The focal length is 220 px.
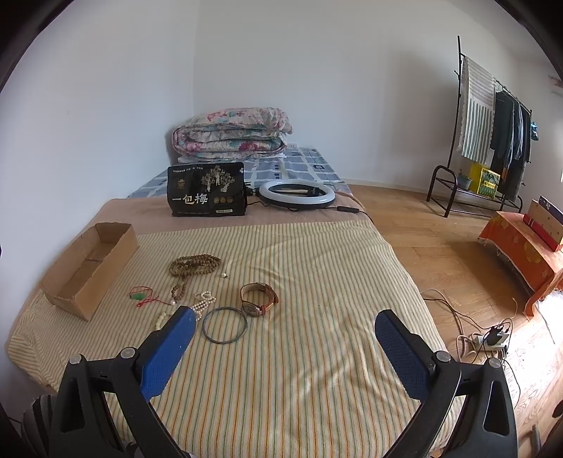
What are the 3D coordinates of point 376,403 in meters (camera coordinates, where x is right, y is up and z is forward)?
(0.120, -0.204, 0.204)

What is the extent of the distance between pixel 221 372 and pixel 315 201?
0.51 metres

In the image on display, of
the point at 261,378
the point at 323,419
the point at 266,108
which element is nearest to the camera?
the point at 323,419

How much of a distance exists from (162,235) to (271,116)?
958 mm

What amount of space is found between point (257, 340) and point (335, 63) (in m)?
1.89

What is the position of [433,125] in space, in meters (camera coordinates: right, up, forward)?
(1.426, 1.127, 1.454)

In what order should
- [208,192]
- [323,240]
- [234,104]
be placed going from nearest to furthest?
1. [323,240]
2. [208,192]
3. [234,104]

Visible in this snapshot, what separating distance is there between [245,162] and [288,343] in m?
1.10

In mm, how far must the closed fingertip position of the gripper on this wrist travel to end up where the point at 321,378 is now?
186

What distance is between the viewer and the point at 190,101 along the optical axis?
132.7 centimetres

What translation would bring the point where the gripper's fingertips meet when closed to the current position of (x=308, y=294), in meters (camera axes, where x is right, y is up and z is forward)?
(0.042, -0.050, 0.237)

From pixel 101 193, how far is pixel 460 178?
2.42 m

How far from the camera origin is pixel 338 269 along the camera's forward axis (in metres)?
0.42

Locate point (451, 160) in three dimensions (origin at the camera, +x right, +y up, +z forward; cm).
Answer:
(146.6, 73.0, 135.3)

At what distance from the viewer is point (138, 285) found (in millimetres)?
356

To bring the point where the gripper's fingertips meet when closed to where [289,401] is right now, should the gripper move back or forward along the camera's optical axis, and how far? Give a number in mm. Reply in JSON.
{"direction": "forward", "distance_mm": 87}

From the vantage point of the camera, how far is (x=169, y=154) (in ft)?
3.87

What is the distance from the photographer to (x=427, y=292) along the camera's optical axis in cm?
78.3

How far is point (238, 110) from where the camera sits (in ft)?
3.63

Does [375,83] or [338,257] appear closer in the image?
[338,257]

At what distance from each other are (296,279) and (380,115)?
177.7 centimetres

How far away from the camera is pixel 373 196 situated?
166.3 cm

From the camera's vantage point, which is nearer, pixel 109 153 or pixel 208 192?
pixel 208 192

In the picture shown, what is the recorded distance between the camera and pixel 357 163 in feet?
5.70

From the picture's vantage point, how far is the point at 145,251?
450mm

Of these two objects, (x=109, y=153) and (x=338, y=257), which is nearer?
(x=338, y=257)

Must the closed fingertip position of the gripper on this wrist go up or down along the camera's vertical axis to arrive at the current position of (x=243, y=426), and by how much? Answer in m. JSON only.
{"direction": "down", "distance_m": 0.175}
